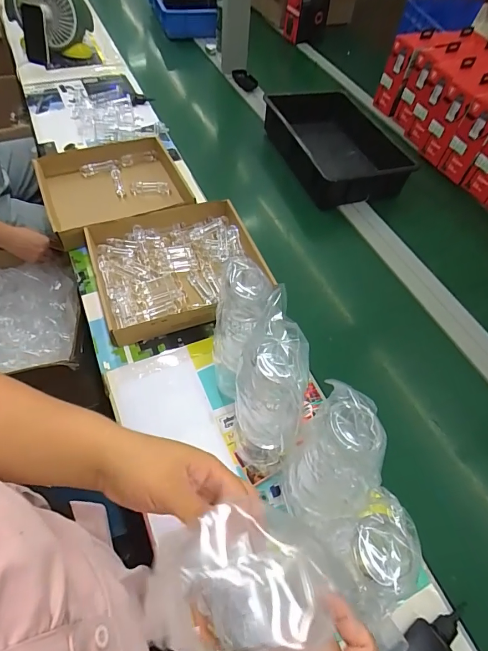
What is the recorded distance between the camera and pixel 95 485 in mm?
299

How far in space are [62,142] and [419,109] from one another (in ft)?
3.397

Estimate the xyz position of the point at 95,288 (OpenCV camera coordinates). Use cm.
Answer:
(-29.5, -7.3, 77.2)

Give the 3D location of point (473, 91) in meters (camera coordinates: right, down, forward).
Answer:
(0.599, -0.610, 1.014)

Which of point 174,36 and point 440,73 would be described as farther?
point 174,36

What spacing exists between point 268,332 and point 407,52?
126.3 cm

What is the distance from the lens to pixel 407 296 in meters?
0.910

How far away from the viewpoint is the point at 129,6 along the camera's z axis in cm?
201.7

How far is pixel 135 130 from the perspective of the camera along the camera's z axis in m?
1.039

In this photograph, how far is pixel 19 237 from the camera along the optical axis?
0.937 m

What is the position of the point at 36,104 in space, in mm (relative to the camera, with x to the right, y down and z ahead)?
(-616, -657, 1155)

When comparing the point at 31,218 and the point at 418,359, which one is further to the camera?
the point at 31,218

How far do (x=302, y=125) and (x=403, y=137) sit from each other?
32.5cm

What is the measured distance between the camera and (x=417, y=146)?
1172 millimetres

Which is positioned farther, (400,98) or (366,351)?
(400,98)

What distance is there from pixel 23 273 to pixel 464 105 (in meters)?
1.216

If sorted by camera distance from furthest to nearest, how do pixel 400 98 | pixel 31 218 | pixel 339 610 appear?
1. pixel 400 98
2. pixel 31 218
3. pixel 339 610

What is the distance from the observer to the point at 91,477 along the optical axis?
29.3 cm

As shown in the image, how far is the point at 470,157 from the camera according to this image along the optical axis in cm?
102.9

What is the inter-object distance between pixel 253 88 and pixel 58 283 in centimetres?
93.2

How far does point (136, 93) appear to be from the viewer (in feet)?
3.936

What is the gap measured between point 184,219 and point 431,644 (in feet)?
2.694

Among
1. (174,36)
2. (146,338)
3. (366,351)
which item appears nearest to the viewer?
(146,338)
